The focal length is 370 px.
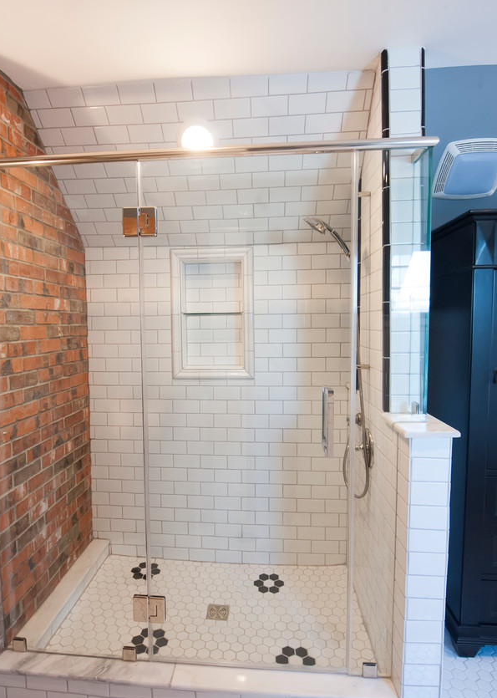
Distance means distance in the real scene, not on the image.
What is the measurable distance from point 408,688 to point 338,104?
2.20m

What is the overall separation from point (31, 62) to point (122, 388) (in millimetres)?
1475

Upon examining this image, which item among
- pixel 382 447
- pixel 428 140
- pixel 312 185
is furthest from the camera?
pixel 312 185

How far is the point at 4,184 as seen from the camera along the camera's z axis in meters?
1.47

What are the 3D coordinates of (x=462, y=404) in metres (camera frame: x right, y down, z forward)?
(0.87, 0.22, 1.47)

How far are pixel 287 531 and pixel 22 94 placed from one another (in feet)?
7.89

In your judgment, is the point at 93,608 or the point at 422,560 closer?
the point at 422,560

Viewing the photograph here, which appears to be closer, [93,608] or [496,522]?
[496,522]

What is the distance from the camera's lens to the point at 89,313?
2.03 meters

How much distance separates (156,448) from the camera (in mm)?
1954

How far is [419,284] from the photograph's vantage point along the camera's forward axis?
1.28 meters

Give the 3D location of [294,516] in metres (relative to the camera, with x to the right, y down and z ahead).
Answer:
(0.25, 0.89, 1.95)

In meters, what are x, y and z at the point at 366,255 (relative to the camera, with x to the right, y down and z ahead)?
(0.49, -0.39, 1.51)

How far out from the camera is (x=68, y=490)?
6.23 feet

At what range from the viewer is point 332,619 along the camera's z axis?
5.32 feet

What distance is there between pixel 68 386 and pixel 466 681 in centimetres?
215

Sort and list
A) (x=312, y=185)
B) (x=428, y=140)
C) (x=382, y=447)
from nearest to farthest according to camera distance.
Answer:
(x=428, y=140) → (x=382, y=447) → (x=312, y=185)

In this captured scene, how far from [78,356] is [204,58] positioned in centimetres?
149

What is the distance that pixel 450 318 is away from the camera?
5.12ft

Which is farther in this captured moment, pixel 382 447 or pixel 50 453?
pixel 50 453

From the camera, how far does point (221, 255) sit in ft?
6.02

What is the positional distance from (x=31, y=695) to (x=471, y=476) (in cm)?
187

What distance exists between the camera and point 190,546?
197 centimetres
